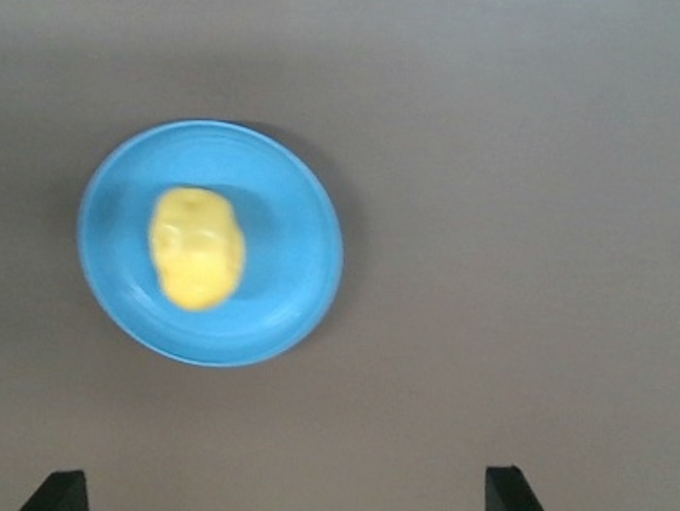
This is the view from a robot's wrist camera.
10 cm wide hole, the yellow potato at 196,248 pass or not yes
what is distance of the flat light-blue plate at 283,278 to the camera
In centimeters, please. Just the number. 53.4
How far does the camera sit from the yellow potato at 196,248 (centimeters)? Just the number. 47.8
